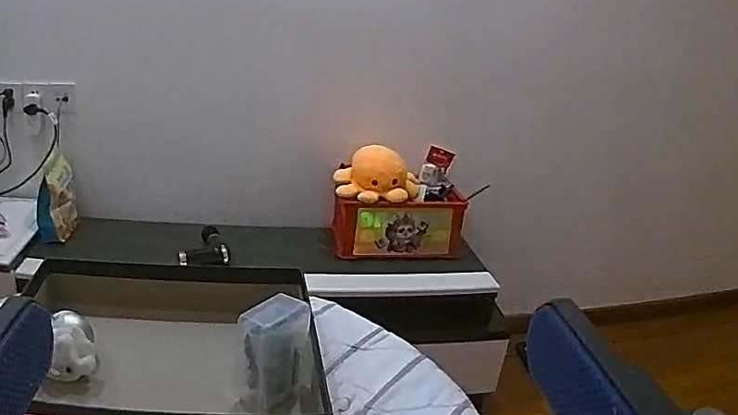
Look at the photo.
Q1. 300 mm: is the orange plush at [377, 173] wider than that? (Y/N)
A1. N.

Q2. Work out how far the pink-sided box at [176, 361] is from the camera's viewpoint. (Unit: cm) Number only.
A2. 49.4

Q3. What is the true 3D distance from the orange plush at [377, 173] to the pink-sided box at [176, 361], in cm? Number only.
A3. 94.6

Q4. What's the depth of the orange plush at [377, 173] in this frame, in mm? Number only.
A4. 1373

